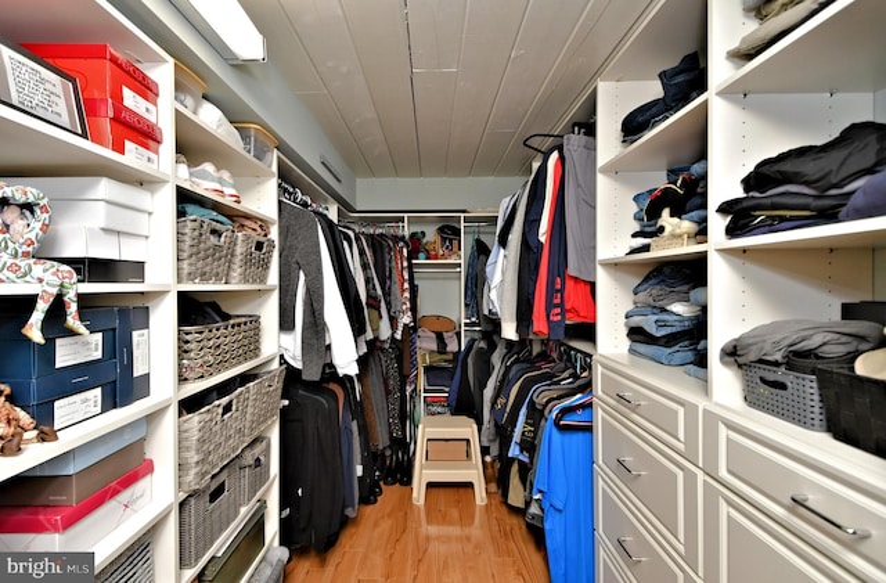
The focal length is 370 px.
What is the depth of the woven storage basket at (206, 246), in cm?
107.1
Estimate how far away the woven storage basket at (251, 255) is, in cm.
130.6
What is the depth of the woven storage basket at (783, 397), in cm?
72.7
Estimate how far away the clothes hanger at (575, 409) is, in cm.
145.5
